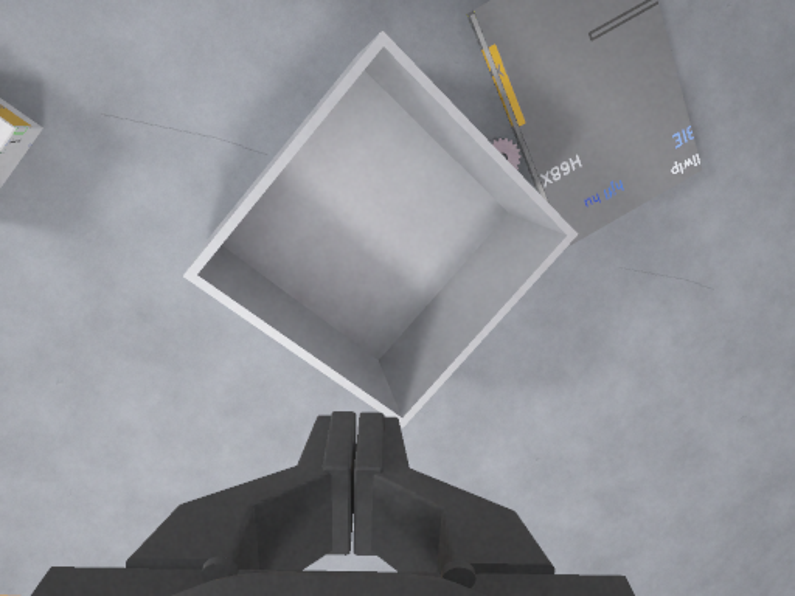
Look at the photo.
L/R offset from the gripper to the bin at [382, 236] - 3 mm right
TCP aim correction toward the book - 150 mm right, 74 mm up
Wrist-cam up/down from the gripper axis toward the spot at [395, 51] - up
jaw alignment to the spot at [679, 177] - 230 mm right, 19 mm up
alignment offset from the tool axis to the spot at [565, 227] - 113 mm right, 6 mm up
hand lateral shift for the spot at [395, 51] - 11 mm right
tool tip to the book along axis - 287 mm
